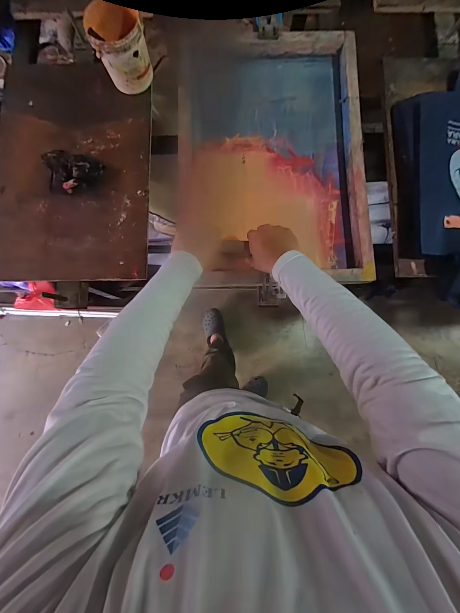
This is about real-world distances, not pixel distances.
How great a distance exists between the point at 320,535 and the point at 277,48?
0.992 metres

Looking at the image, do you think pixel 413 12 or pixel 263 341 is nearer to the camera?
pixel 413 12

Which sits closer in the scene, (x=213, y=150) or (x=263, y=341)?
(x=213, y=150)

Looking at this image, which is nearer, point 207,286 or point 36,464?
point 36,464

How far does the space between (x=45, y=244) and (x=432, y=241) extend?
3.073ft

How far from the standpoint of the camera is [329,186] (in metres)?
0.639

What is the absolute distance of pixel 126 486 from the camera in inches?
9.66

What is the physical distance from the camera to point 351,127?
2.034 ft

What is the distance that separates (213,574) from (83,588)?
0.267 feet

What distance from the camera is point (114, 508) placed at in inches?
8.73

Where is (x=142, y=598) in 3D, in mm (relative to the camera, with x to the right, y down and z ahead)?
(-54, 179, 155)

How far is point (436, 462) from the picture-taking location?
0.237 metres

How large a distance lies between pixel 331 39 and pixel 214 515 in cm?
102.6

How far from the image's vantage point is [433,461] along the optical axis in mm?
239

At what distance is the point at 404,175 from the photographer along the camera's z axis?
2.016 feet

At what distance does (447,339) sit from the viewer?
1.521m

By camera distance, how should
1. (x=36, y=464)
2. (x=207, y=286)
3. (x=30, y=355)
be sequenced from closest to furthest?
(x=36, y=464) < (x=207, y=286) < (x=30, y=355)

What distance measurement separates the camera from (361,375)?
1.112ft

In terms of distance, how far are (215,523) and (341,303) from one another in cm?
30.9

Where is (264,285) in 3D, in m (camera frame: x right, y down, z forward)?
(0.079, -0.049, 0.577)

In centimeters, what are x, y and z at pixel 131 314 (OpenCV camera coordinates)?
(-14.9, 1.2, 38.4)

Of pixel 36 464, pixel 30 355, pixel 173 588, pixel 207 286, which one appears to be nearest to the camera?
pixel 173 588

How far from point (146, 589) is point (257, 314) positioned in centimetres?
134.8
